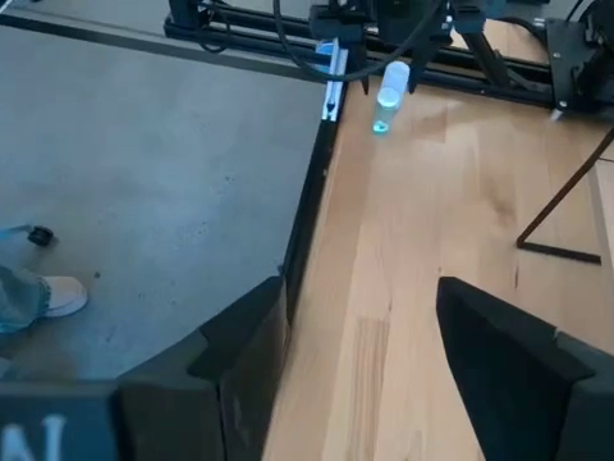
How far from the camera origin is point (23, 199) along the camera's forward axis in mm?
1387

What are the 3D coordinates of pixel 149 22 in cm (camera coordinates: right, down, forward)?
(-69.6, -91.7, 184.9)

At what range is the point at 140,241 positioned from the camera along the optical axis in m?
1.327

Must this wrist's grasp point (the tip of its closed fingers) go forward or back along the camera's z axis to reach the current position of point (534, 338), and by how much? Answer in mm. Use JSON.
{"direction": "back", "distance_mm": 38}

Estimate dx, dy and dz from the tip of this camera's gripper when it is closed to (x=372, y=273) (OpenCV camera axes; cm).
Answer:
(5.9, 2.9, 35.1)

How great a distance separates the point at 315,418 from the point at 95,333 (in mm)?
1010

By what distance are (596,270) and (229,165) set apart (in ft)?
3.971

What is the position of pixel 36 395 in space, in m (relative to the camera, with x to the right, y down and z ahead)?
(-0.023, 0.014, 0.035)

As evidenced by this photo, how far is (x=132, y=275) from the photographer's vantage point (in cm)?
127.2

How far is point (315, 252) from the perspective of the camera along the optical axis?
18.60 inches

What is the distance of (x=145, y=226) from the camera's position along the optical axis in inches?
53.35

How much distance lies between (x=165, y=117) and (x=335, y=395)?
1432 mm

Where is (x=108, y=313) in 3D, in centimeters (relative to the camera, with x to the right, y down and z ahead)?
(-57.4, 23.9, 121.7)

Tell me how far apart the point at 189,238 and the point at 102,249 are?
265 millimetres

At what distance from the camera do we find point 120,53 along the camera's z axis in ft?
5.721

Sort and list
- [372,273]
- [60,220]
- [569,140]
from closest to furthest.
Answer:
[372,273], [569,140], [60,220]

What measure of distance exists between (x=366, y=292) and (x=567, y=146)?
368mm

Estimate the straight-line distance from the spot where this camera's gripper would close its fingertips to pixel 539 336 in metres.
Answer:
0.046

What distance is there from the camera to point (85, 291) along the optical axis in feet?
4.036

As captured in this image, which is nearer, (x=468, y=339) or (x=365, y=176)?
(x=468, y=339)

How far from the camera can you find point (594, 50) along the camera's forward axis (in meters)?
0.627

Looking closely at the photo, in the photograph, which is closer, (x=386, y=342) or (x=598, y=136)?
(x=386, y=342)

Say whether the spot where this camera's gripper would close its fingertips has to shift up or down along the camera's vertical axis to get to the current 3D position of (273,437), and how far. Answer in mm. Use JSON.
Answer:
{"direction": "down", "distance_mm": 169}

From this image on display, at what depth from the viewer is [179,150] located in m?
1.506

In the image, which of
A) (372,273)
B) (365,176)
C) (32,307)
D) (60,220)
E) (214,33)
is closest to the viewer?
(372,273)

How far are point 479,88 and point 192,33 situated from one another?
0.426m

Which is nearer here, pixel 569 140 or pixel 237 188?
pixel 569 140
